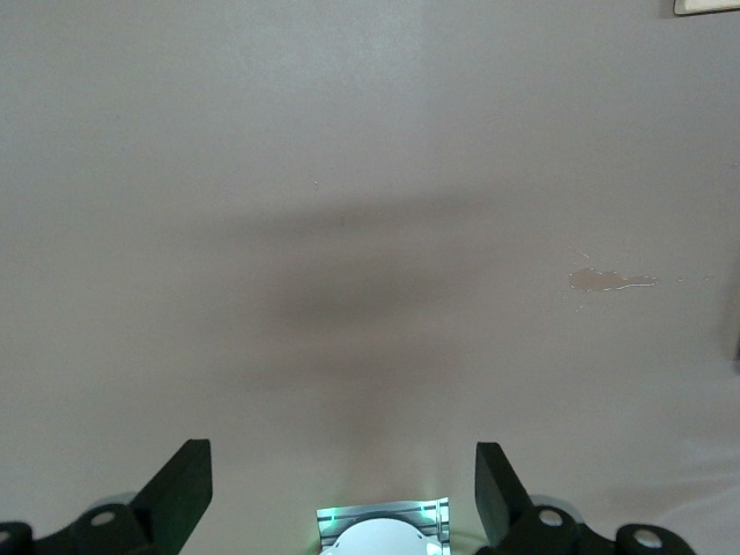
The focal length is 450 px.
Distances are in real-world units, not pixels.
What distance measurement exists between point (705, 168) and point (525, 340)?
28.0 centimetres

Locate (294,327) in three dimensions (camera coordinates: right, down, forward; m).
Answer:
(-0.096, 0.055, 0.543)

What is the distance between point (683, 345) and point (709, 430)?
157mm

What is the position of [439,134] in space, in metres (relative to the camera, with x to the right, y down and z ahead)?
(0.070, -0.156, 0.473)

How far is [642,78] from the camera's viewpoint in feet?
1.517

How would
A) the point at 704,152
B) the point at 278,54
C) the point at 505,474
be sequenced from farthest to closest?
the point at 704,152
the point at 278,54
the point at 505,474

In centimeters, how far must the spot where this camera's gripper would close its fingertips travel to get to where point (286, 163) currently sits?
37.3

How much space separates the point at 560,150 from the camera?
1.590ft

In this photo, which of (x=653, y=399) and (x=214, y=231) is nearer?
(x=214, y=231)

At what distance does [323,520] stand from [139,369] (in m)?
0.344

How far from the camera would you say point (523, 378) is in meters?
0.585

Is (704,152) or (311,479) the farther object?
(311,479)

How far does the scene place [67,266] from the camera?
0.503m

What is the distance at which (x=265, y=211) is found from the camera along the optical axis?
19.37 inches

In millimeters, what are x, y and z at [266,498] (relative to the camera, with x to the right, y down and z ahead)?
(-153, 310, 638)

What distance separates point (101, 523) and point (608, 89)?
1.776 ft

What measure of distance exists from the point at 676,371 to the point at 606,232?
23.4 centimetres

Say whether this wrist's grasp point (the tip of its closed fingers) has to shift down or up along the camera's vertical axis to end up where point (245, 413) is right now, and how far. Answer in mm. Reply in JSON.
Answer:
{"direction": "down", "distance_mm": 109}

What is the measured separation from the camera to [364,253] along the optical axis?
51.5 centimetres

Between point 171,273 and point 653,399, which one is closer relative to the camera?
point 171,273

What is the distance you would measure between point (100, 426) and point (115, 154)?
0.352 meters

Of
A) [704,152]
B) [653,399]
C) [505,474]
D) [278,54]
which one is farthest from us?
[653,399]

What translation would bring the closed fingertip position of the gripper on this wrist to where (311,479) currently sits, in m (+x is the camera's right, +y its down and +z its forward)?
(-0.077, 0.215, 0.465)

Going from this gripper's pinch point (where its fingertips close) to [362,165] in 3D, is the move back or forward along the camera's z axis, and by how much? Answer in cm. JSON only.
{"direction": "forward", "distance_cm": 31.6}

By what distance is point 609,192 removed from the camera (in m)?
0.504

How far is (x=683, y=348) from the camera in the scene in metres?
0.581

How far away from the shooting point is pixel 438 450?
0.621 meters
